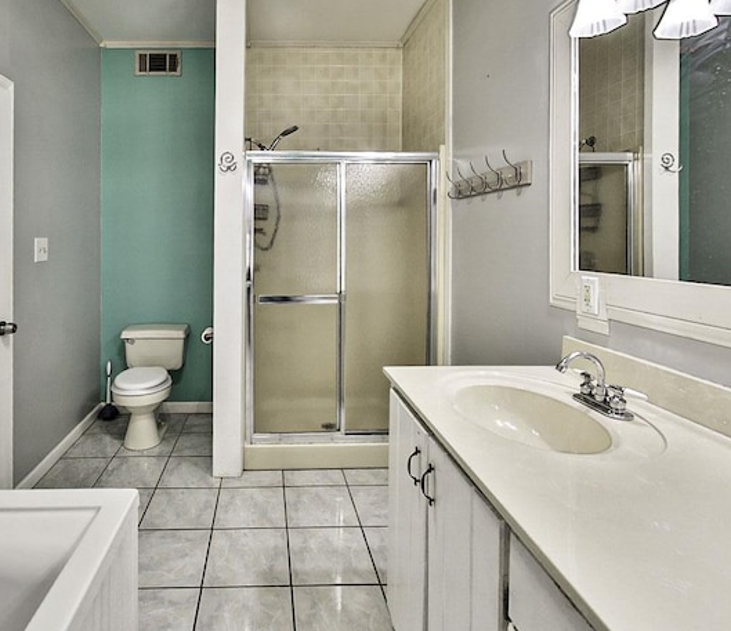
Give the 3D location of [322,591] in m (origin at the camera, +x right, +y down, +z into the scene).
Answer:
(-0.15, 0.99, 1.95)

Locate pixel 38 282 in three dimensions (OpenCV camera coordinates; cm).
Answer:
(-173, -18, 283)

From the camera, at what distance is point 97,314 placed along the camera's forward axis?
12.5ft

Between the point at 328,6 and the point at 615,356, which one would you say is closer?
the point at 615,356

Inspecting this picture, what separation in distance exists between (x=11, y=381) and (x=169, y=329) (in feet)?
4.01

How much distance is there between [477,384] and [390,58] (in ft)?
10.0

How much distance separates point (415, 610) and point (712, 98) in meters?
1.37

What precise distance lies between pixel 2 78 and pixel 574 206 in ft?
8.06

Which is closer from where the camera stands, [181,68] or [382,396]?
[382,396]

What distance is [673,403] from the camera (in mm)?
1221

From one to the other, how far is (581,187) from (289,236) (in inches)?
66.8

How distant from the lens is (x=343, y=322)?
9.92 feet

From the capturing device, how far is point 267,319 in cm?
297

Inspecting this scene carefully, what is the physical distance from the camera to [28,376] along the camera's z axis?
2.75 metres

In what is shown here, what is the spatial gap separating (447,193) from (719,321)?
6.35ft

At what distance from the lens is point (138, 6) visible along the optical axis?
318 cm

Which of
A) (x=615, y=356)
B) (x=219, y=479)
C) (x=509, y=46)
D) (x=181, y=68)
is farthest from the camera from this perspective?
(x=181, y=68)

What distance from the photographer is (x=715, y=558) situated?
64 cm

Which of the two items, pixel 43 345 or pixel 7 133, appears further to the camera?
pixel 43 345

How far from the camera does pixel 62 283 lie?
3175mm

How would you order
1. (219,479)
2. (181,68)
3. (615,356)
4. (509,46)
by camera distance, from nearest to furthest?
(615,356), (509,46), (219,479), (181,68)

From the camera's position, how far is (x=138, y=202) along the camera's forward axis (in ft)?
12.6

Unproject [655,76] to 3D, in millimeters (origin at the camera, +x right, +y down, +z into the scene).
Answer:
(721, -594, 1294)
